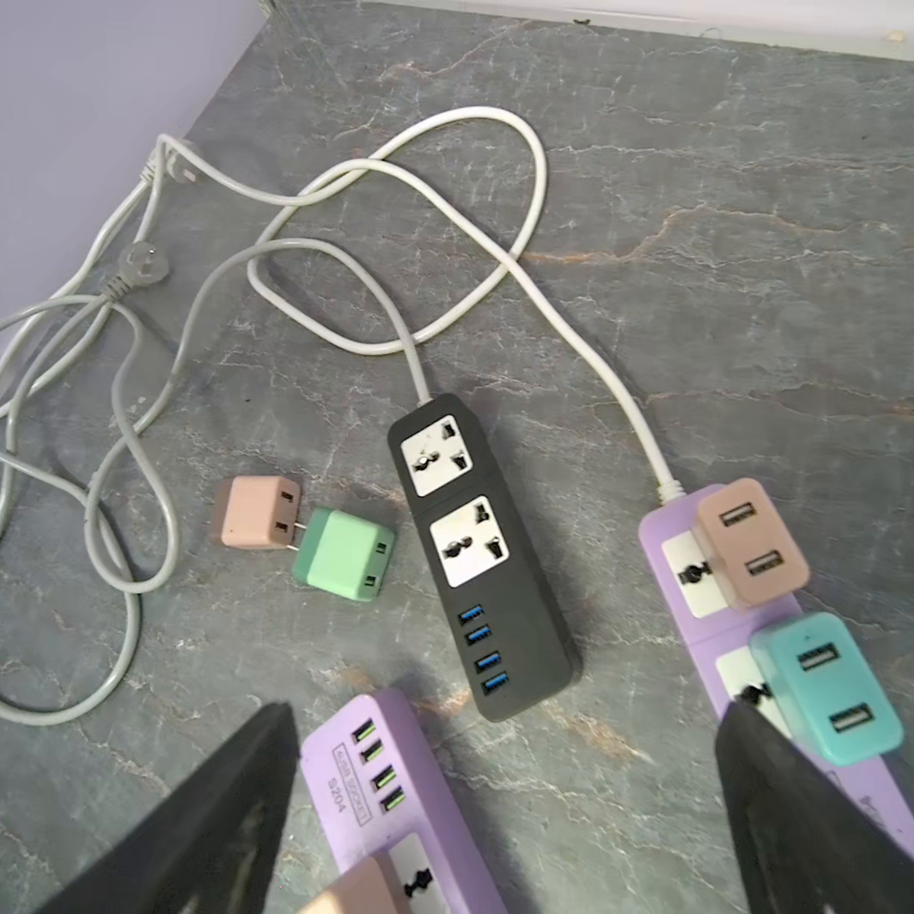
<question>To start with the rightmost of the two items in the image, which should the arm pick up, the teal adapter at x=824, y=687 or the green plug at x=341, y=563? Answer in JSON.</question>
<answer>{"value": "the teal adapter"}</answer>
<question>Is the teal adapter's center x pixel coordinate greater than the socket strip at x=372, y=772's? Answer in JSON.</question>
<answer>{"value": "yes"}</answer>
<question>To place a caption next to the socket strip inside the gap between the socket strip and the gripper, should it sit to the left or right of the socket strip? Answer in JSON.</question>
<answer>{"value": "right"}</answer>
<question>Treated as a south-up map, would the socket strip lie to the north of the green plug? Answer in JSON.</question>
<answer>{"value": "yes"}</answer>
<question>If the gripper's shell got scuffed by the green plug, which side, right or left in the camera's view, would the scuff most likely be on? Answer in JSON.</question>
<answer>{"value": "left"}</answer>
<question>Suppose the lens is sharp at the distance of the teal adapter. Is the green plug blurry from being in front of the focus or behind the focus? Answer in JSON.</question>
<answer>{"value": "behind the focus"}</answer>
